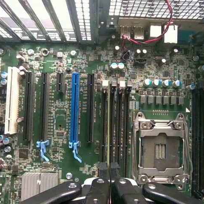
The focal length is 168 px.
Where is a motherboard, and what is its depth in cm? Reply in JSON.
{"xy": [58, 123], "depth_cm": 22.7}
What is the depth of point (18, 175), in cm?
22.2
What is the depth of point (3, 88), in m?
0.23
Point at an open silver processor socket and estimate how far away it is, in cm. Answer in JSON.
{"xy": [160, 146], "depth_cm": 22.6}
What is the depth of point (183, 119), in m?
0.23
